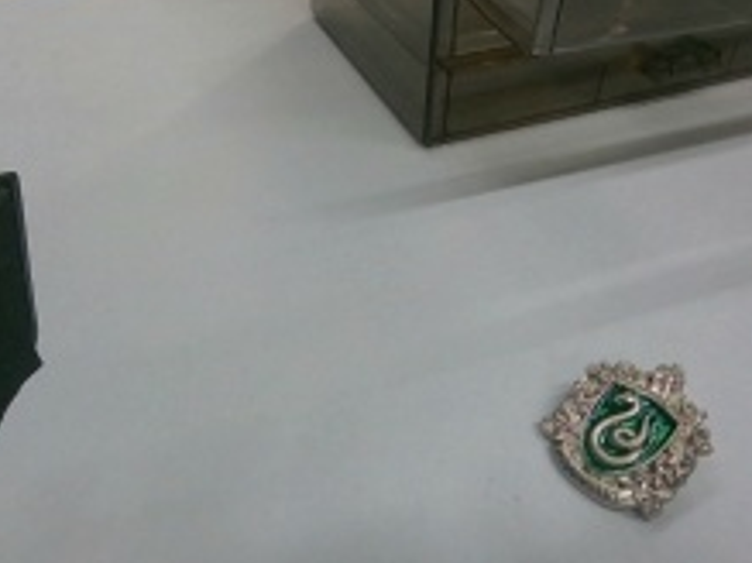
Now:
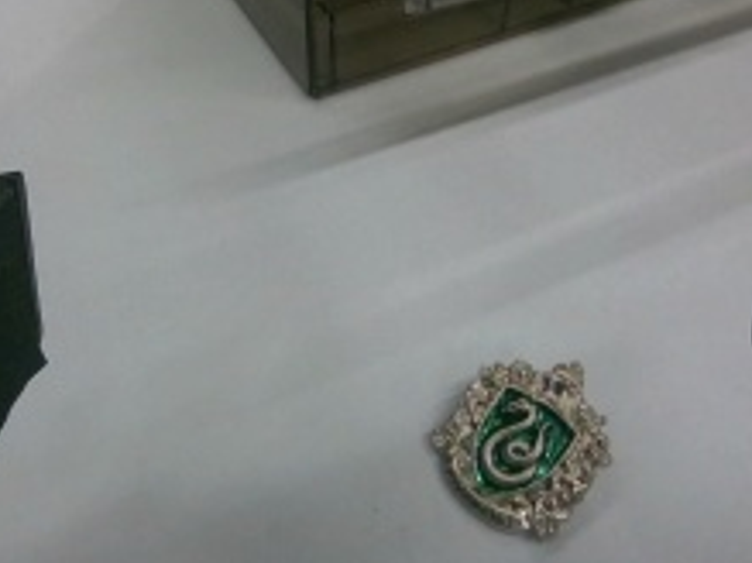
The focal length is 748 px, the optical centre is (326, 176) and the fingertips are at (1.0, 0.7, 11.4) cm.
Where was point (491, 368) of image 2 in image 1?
[597, 366]
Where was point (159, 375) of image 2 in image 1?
[290, 358]
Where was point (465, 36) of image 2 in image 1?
[562, 104]
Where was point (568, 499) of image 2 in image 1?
[672, 481]
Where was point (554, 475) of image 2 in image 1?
[658, 459]
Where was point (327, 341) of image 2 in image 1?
[442, 341]
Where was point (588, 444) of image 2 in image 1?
[690, 433]
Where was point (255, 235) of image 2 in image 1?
[374, 252]
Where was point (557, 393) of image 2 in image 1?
[660, 388]
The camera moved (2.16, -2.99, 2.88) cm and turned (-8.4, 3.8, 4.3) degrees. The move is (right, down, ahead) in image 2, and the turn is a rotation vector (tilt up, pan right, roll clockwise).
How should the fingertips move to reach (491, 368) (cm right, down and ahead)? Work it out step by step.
In image 1: (597, 366)
Lens distortion: small
Corrected for the turn = (597, 366) rotated by (8.4, -3.8, -4.3) degrees = (545, 232)
Shift in y = 232 - 368 = -136 px
Pixels from centre = 232 - 176 = 56 px
Depth = (focal length × move down - pixels from centre × move ahead) / shift = (748 × (-2.99) - 56 × 2.88) / (-136) = (-2236.52 - 161.28) / (-136) = -2397.8 / (-136) = 17.6 cm
Right of the camera = (x - centre x) × depth / focal length = (491 - 326) × 17.6 / 748 = 3.9 cm
Down from the camera = (y - centre y) × depth / focal length = (368 - 176) × 17.6 / 748 = 4.5 cm
Offset = (right, down, depth) - fingertips = (3.9, 4.5, 17.6) - (1.0, 0.7, 11.4) = (2.9, 3.8, 6.2) cm
Between the fingers? no
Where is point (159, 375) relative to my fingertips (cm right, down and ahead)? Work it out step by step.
In image 1: (290, 358)
Lens distortion: small
Corrected for the turn = (290, 358) rotated by (8.4, -3.8, -4.3) degrees = (251, 250)
Shift in y = 250 - 375 = -125 px
Pixels from centre = 250 - 176 = 74 px
Depth = (focal length × move down - pixels from centre × move ahead) / shift = (748 × (-2.99) - 74 × 2.88) / (-125) = (-2236.52 - 213.12) / (-125) = -2449.64 / (-125) = 19.6 cm
Right of the camera = (x - centre x) × depth / focal length = (159 - 326) × 19.6 / 748 = -4.4 cm
Down from the camera = (y - centre y) × depth / focal length = (375 - 176) × 19.6 / 748 = 5.2 cm
Offset = (right, down, depth) - fingertips = (-4.4, 5.2, 19.6) - (1.0, 0.7, 11.4) = (-5.4, 4.5, 8.2) cm
Between the fingers? no
